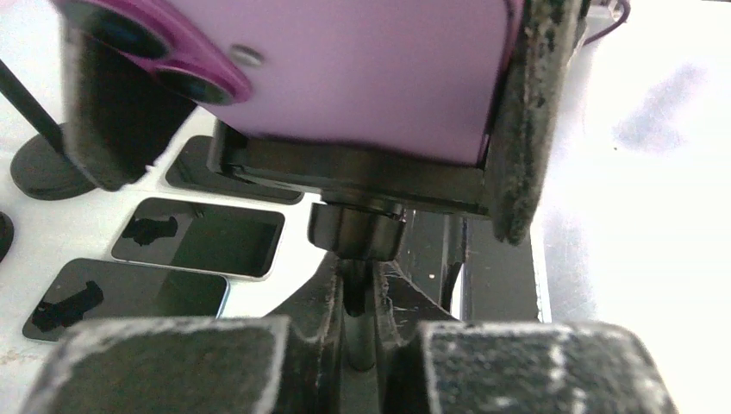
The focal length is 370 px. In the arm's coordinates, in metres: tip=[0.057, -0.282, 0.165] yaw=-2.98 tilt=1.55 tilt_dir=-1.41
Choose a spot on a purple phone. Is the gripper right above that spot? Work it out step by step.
Purple phone: pixel (371, 72)
Where the gripper would land: (365, 362)
Error right in the picture ≈ 0.004 m
Error up in the picture ≈ -0.021 m (as if seen from straight overhead; perspective puts the point's pixel above the landing spot)
Picture right, in the arm's axes = (cos(yaw), sin(yaw)) = (cos(-2.98), sin(-2.98)) = (-0.987, -0.161)
Picture up, in the arm's axes = (-sin(yaw), cos(yaw)) = (0.161, -0.987)
Move = error right · picture right + error up · picture up = 0.004 · (-0.987, -0.161) + (-0.021) · (0.161, -0.987) = (-0.007, 0.020) m
Target = tip + move = (0.057, -0.282) + (-0.007, 0.020) = (0.050, -0.262) m
Length of the move = √((-0.007)² + 0.020²) = 0.021 m
Lined up (within 0.02 m)? 0.021 ≥ 0.02, so no
